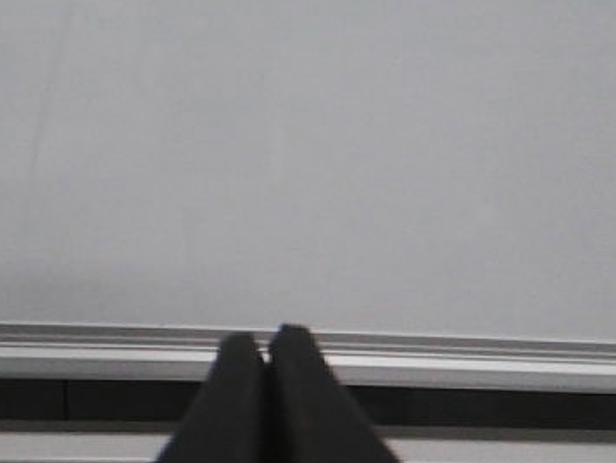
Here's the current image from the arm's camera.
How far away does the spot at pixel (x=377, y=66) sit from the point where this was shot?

I'd estimate 0.258 m.

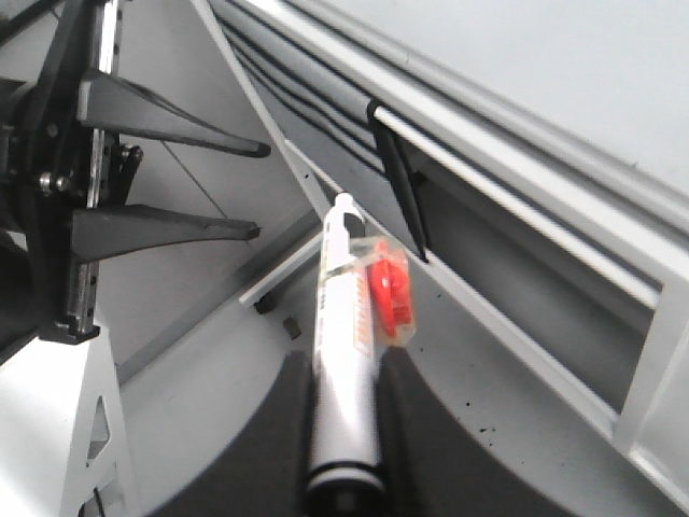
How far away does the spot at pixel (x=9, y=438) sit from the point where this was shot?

I'd estimate 0.450 m.

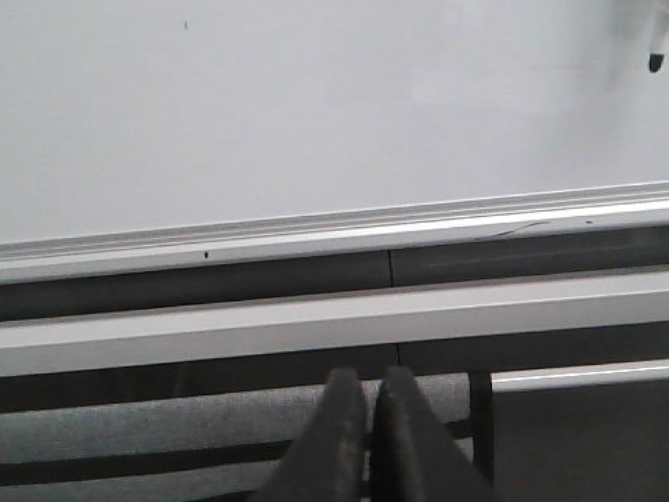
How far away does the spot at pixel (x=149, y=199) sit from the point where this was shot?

I'd estimate 0.304 m.

